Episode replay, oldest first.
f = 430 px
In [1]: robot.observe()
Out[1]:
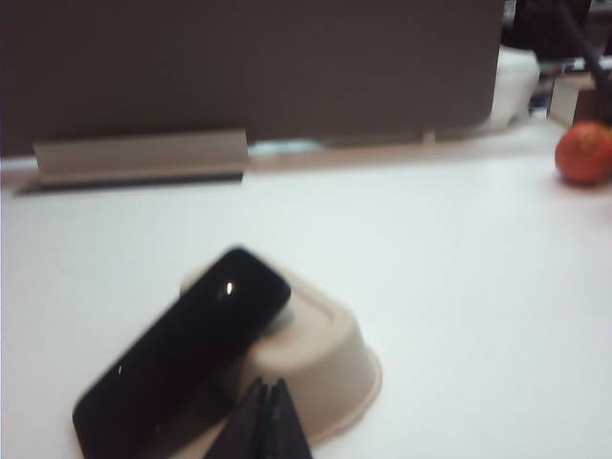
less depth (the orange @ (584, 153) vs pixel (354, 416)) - pixel (354, 416)
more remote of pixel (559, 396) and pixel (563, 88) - pixel (563, 88)
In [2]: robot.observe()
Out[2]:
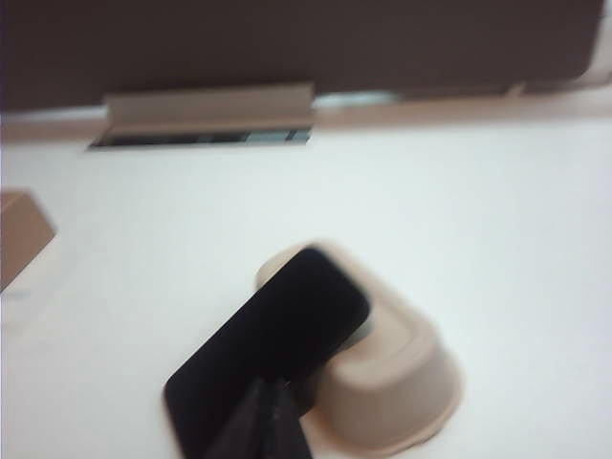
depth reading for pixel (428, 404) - 11 inches
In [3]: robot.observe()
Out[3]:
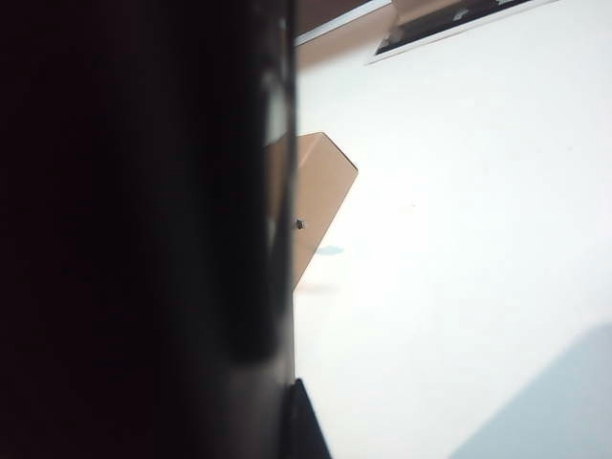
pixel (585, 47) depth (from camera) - 15 inches
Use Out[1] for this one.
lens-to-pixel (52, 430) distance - 12 inches
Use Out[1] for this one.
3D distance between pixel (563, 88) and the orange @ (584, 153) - 13 inches
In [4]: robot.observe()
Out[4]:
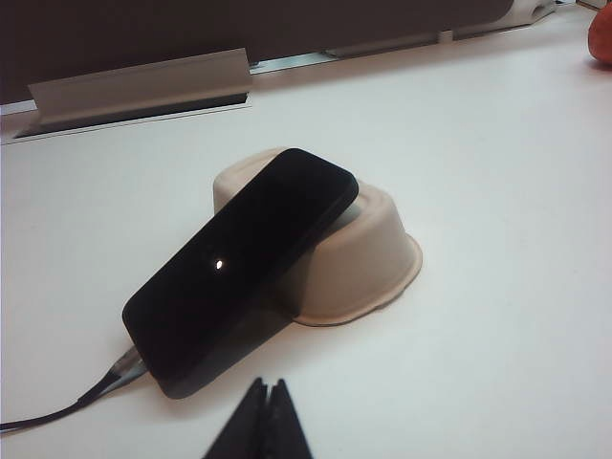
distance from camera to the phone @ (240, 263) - 10 inches
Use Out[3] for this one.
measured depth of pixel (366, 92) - 23 inches
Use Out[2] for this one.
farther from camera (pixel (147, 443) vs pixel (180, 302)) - pixel (180, 302)
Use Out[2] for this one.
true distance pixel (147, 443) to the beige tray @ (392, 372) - 7 inches
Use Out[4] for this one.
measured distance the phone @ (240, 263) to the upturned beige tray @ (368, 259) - 3 inches
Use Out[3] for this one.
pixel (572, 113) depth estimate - 13 inches
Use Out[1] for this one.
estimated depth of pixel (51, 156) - 30 inches
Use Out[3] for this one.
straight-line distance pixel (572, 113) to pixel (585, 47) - 3 inches
